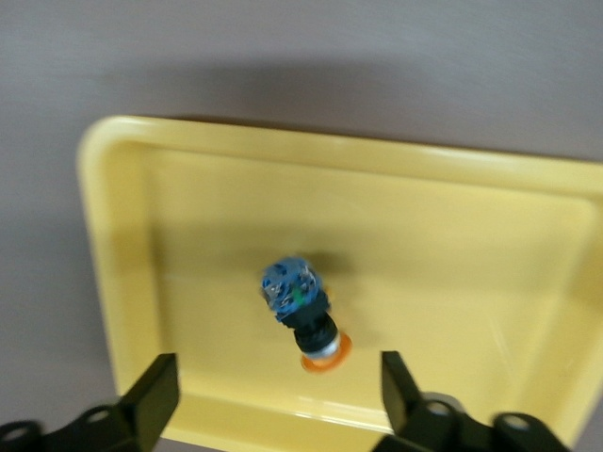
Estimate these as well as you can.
[INFO] planar gripper move to the yellow tray at <451, 245>: Right by 10.5cm, up by 4.0cm.
[INFO] forward gap from the fingertips along the gripper's pointing direction to the black-bodied yellow-orange button at <302, 315>: 5.9cm.
[INFO] the yellow tray at <451, 245> depth along approach from the gripper tips: 7.1cm.
[INFO] lateral move to align with the black-bodied yellow-orange button at <302, 315>: Right by 1.1cm.
